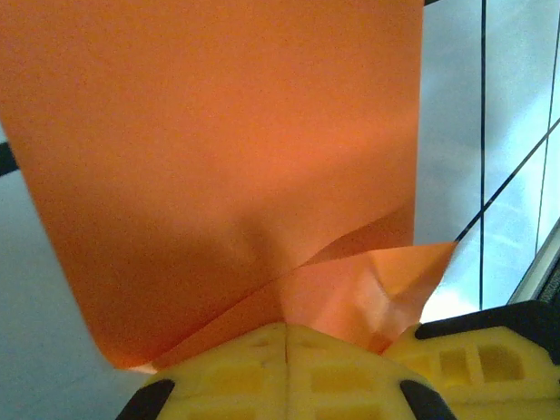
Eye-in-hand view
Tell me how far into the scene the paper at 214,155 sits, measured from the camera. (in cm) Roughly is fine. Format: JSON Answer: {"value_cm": 7}
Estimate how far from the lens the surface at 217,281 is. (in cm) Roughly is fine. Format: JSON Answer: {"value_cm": 8}
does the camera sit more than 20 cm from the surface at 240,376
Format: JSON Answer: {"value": false}
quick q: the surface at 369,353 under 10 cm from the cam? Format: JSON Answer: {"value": true}
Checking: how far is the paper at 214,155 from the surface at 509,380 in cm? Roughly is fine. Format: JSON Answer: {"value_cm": 10}
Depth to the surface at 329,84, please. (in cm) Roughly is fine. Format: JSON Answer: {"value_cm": 9}
